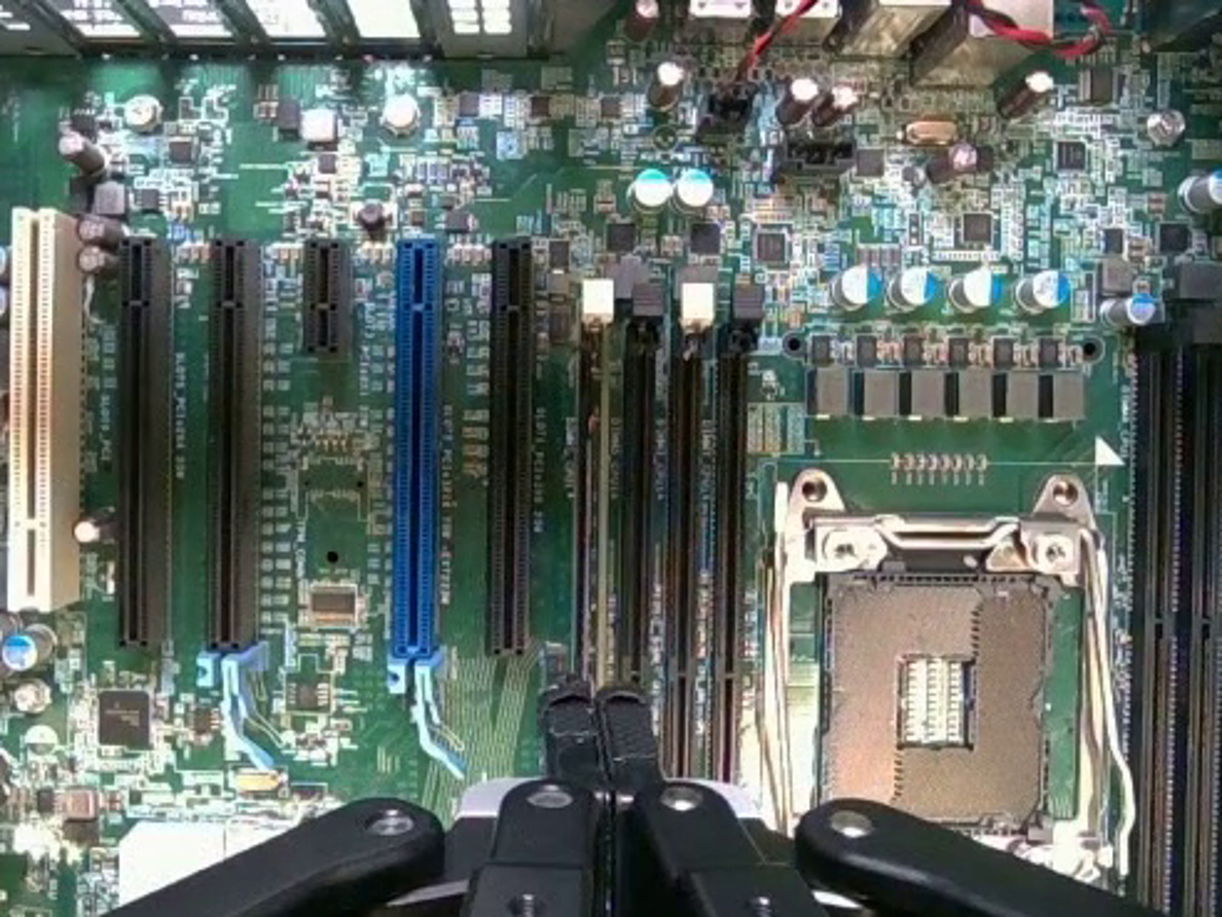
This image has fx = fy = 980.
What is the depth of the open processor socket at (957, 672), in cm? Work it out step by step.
Actual size ≈ 7.7 cm
Endpoints: (764, 669), (1112, 676)
Size in the image = √((1112 − 764)² + (676 − 669)²) = 348 px
Depth = focal length × actual size / size in the image = 980 × 7.7 / 348 = 21.7 cm
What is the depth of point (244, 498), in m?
0.22
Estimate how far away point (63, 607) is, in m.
0.22
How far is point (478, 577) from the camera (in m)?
0.22
